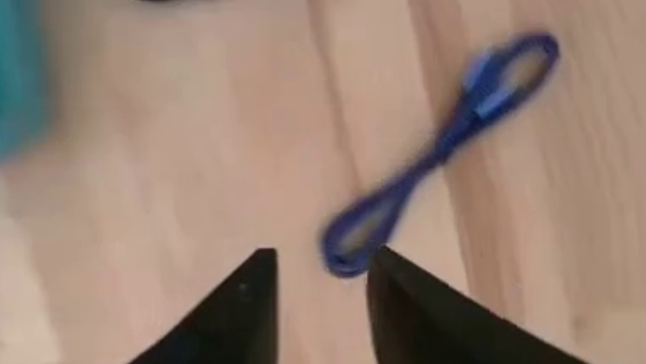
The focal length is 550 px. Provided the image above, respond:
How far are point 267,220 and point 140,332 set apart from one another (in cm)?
10.7

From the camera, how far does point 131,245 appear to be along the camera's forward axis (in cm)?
31.4

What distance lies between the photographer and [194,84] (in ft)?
0.962

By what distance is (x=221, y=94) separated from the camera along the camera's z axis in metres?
0.294

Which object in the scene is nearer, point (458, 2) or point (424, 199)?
point (458, 2)

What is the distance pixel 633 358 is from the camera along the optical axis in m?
0.312

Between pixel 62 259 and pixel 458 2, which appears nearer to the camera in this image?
pixel 458 2

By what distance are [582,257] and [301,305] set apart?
0.500ft

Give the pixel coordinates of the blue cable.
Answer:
[441,157]

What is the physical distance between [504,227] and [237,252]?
5.74 inches

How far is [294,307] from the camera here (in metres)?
0.316

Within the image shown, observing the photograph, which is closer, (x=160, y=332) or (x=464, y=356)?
(x=464, y=356)

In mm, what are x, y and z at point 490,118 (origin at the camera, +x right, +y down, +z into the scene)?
(84, -32, 286)

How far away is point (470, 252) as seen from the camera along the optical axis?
305 mm

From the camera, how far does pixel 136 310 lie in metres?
0.322

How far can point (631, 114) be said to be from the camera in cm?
28.6

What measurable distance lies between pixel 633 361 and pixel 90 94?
0.331 metres

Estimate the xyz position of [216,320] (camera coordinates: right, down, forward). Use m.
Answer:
(-0.014, 0.018, 0.072)
